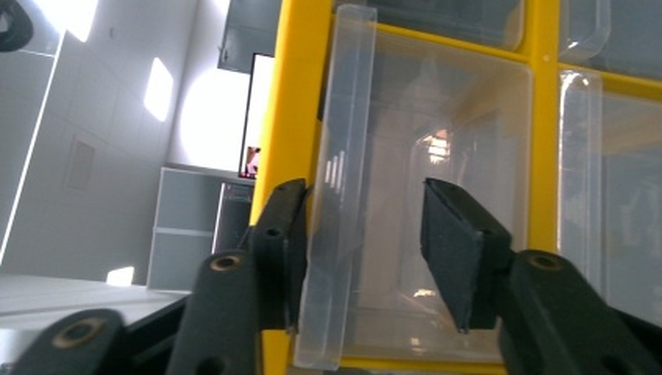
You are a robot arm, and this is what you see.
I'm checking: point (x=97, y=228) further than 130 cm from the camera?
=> yes
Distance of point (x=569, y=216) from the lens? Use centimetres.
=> 12.9 cm
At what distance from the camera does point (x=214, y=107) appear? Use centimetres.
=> 357.2 cm
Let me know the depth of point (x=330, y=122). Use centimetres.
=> 11.7 cm
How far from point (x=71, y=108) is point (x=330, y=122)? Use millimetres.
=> 2833 mm
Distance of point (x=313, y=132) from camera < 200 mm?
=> yes
